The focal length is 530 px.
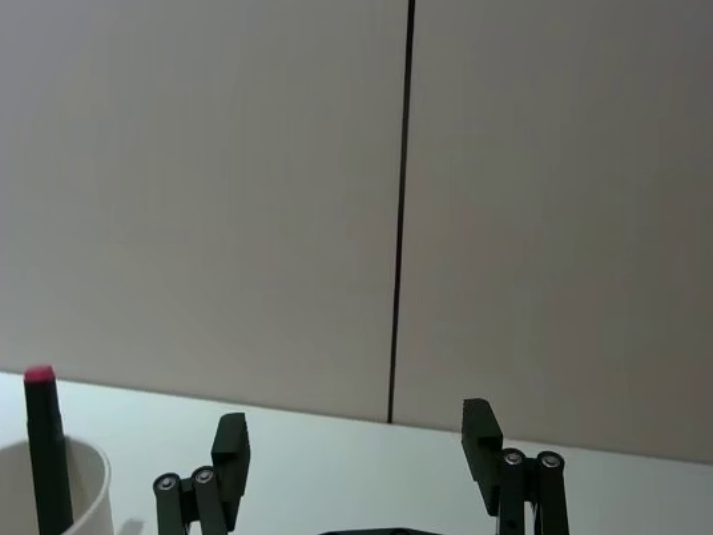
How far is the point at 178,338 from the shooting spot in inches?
20.77

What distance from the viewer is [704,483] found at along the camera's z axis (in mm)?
438

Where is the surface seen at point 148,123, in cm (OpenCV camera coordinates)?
(-17.7, -12.2, 43.8)

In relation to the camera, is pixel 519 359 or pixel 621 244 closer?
pixel 621 244

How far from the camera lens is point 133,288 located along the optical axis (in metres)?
0.513

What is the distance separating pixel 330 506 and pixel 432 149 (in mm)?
293

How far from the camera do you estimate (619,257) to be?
410 mm

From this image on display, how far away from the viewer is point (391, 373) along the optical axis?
49.6cm

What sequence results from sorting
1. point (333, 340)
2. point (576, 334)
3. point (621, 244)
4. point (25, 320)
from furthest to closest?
point (25, 320), point (333, 340), point (576, 334), point (621, 244)

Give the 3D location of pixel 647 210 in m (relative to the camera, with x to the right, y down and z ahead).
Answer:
(0.215, -0.042, 0.391)

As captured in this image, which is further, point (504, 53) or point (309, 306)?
point (309, 306)

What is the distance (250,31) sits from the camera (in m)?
0.392

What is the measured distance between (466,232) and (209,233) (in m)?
0.225

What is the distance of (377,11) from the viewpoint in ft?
1.216

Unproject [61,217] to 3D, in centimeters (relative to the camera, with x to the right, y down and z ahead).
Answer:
(-28.4, -4.8, 49.4)

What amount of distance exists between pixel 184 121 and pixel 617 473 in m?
0.468

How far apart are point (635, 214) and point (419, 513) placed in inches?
11.18

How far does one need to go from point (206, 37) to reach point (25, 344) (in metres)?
0.408

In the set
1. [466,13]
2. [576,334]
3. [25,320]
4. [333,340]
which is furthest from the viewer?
[25,320]

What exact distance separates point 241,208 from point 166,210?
0.073m

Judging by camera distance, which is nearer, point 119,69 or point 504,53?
point 504,53

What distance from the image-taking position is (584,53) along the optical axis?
359 mm

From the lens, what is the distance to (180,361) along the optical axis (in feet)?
1.772
